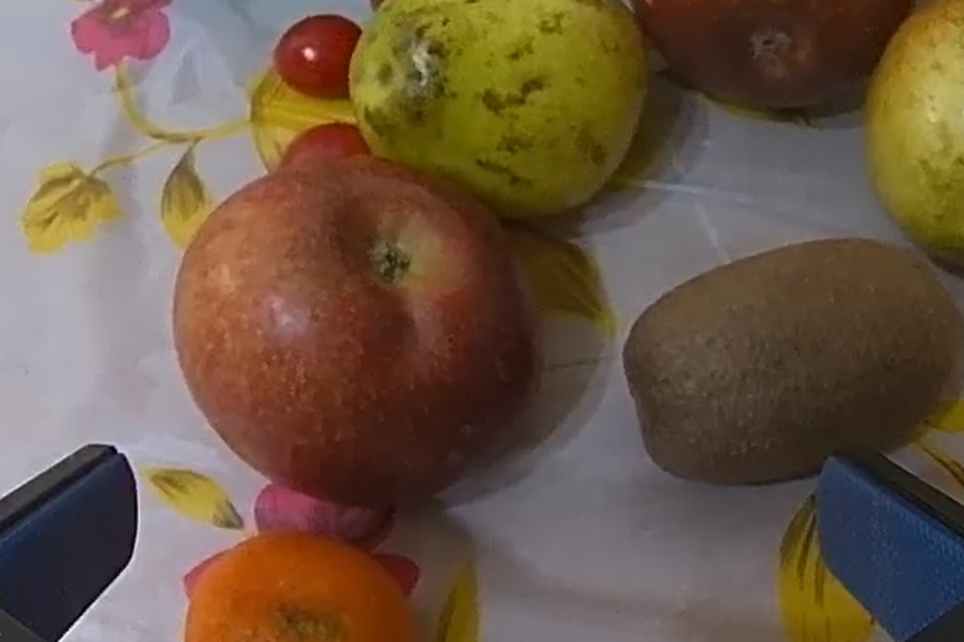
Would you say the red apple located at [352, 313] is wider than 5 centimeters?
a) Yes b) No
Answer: a
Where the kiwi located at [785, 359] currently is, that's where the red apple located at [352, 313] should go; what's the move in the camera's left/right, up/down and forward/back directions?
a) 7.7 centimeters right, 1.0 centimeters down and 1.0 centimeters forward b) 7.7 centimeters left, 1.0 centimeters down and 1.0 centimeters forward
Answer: a
